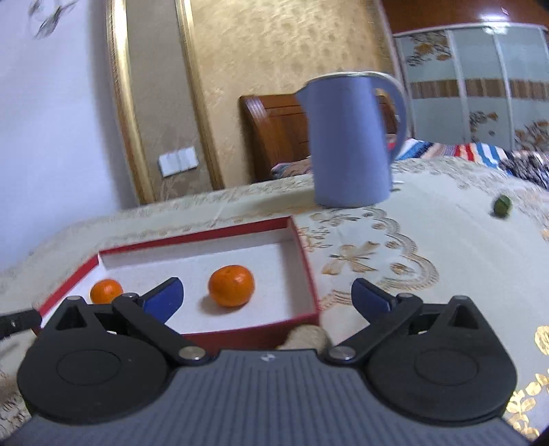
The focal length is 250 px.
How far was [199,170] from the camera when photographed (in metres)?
1.146

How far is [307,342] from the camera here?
0.474ft

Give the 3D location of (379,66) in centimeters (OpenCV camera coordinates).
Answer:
(121.2, -162.6, 221.0)

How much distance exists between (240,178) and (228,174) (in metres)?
0.079

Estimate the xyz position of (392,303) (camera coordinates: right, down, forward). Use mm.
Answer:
(47, 33, 85)

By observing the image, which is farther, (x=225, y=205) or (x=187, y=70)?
(x=187, y=70)

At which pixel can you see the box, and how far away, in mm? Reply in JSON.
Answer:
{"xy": [305, 264], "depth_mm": 234}

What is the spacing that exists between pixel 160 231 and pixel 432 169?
656 mm

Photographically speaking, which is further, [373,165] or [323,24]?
[323,24]

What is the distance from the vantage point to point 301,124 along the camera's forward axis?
1.448 metres

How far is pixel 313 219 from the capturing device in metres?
0.403

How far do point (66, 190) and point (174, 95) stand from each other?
2.074ft

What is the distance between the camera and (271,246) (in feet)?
1.106

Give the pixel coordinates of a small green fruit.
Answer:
(502,206)

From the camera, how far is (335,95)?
379 mm

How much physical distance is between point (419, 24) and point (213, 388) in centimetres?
388.2

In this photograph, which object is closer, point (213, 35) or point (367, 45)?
point (213, 35)

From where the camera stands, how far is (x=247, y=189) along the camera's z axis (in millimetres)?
674

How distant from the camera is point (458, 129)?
8.104 feet
